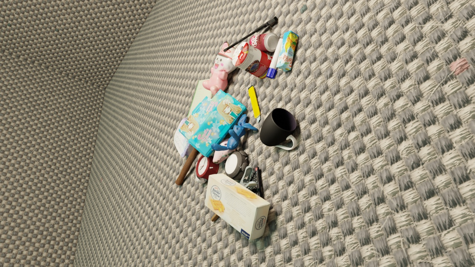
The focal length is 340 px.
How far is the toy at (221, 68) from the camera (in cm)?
137.3
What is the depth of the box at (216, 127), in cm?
123.5
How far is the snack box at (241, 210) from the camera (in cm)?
97.9
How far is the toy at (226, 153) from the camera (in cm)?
120.4
